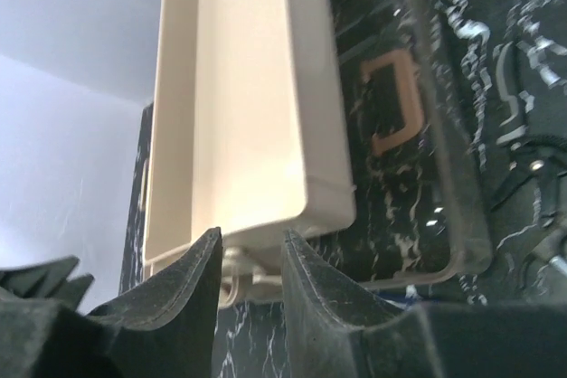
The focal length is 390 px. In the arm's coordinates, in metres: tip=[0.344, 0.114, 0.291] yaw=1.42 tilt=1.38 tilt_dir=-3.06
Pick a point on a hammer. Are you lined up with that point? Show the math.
Hammer: at (548, 251)
Where the gripper would land if it went straight down: (445, 277)
Offset right in the picture ≈ 0.040 m
Offset up in the picture ≈ 0.024 m
Picture right, in the arm's axes = (cos(yaw), sin(yaw)) = (cos(1.42), sin(1.42)) = (0.150, 0.989)
Picture up, in the arm's axes = (-sin(yaw), cos(yaw)) = (-0.989, 0.150)
Move = offset right × picture right + offset up × picture up = 0.040 × (0.150, 0.989) + 0.024 × (-0.989, 0.150) = (-0.018, 0.043) m
New position = tip + move = (0.344, 0.114) + (-0.018, 0.043) = (0.326, 0.157) m
Length of the move = √((-0.018)² + 0.043²) = 0.047 m
Lined up (within 0.02 m)? 0.047 ≥ 0.02, so no
